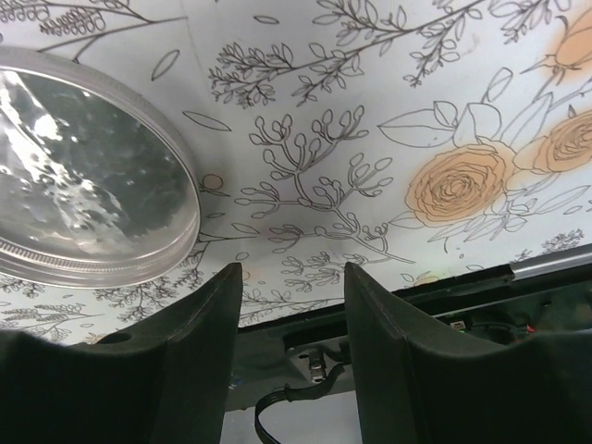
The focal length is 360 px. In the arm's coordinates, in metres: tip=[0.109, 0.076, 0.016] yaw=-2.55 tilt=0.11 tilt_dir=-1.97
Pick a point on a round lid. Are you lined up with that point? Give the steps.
Round lid: at (99, 205)
Going straight down, the gripper lands at: (291, 255)
Error right in the picture ≈ -0.066 m
Error up in the picture ≈ 0.037 m
Picture right, in the arm's axes = (cos(yaw), sin(yaw)) = (cos(-2.55), sin(-2.55)) = (-0.830, -0.558)
Picture up, in the arm's axes = (-sin(yaw), cos(yaw)) = (0.558, -0.830)
Move = error right × picture right + error up × picture up = -0.066 × (-0.830, -0.558) + 0.037 × (0.558, -0.830) = (0.075, 0.006) m
Goal = tip + move = (0.109, 0.076) + (0.075, 0.006) = (0.184, 0.082) m
Distance to move = √(0.075² + 0.006²) = 0.075 m
Lined up (within 0.02 m)? 0.075 ≥ 0.02, so no
